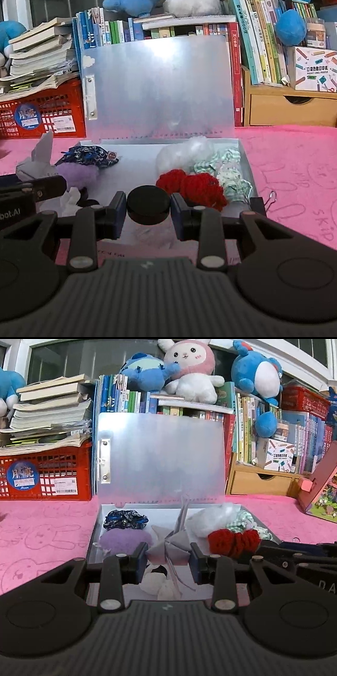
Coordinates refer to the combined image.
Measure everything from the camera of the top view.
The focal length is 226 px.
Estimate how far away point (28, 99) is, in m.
0.54
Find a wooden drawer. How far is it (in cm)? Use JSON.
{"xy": [295, 110], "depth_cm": 41.4}
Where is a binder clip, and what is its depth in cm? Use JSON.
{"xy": [270, 199], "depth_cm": 26.6}
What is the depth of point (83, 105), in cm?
51.6
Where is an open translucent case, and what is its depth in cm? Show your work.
Position in the image: (162, 84)
Edge pixels: (85, 122), (233, 116)
Size in pixels = √((233 - 85)² + (122 - 116)²) = 148 px
Actual size ≈ 31.5 cm
Depth = focal length × actual size / size in pixels = 226 × 31.5 / 148 = 48.1 cm
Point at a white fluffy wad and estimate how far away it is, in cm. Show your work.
Position in the image: (183, 153)
Edge pixels: (155, 166), (214, 148)
Size in pixels = √((214 - 155)² + (166 - 148)²) = 62 px
Actual size ≈ 8.7 cm
Depth = focal length × actual size / size in pixels = 226 × 8.7 / 62 = 31.7 cm
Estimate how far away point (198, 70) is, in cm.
43.9
